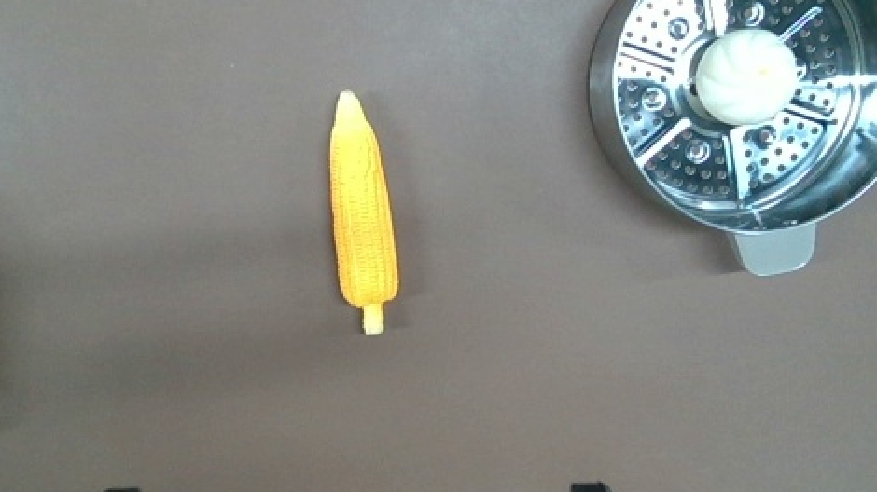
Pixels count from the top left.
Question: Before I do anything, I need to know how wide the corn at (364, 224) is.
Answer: approximately 4.9 centimetres

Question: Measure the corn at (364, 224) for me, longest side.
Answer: approximately 20.7 centimetres

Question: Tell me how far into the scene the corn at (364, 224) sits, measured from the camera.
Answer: approximately 59.4 centimetres

